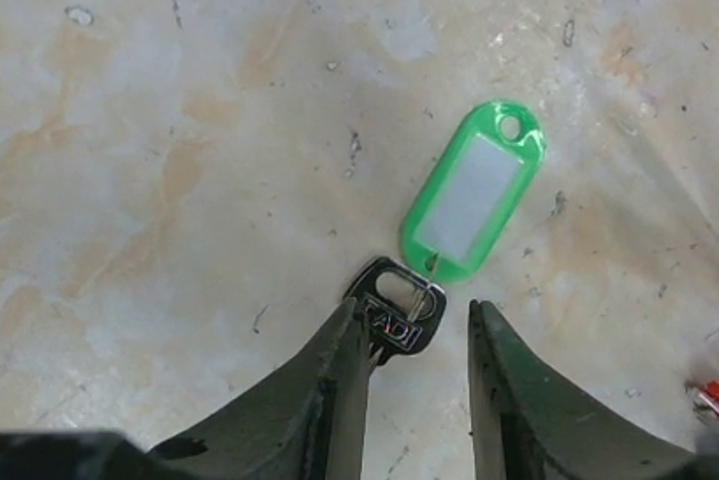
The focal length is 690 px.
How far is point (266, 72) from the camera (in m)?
0.161
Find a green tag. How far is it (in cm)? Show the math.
Location: (482, 176)
Endpoints: (424, 274), (523, 105)
Size in the image = sqrt((523 - 424)^2 + (274 - 105)^2) = 196 px
True size ≈ 4.8 cm
Distance = focal length * true size / size in the image = 690 * 4.8 / 196 = 16.9 cm
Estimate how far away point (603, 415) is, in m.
0.087
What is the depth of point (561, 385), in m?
0.098
